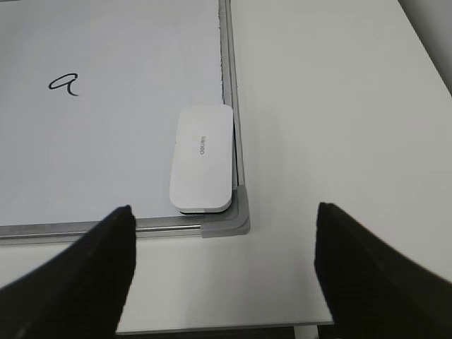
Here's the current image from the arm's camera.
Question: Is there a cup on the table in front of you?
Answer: No, there is no cup in view.

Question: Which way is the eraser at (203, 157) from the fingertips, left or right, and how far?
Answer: left 1.7 cm

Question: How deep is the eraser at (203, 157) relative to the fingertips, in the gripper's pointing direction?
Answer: 22.0 cm

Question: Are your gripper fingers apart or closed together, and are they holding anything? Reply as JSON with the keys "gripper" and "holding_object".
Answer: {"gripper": "apart", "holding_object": false}

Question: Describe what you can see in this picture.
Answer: A whiteboard with a grey frame lies on a white table, with a white rounded block resting near one corner of the board, a small dark squiggle drawn on its surface, and two dark gripper fingers at the bottom of the view.

